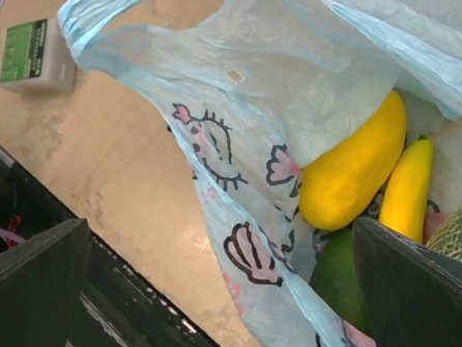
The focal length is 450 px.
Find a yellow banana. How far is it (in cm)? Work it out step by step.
Location: (410, 190)
Opposite edges: (387, 185), (429, 191)
Apparent size = √((429 − 387)² + (191 − 185)²) = 42 px
True size ≈ 2.9 cm
Distance from the camera = focal length × true size / apparent size = 450 × 2.9 / 42 = 31.1 cm
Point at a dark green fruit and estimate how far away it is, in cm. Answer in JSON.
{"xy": [341, 275], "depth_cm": 32.3}
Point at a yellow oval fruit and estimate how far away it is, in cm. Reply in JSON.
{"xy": [353, 168], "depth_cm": 32.4}
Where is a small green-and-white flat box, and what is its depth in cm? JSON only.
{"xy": [31, 53], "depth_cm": 55.2}
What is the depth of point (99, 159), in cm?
52.6
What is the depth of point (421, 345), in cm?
9.3
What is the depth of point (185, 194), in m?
0.458
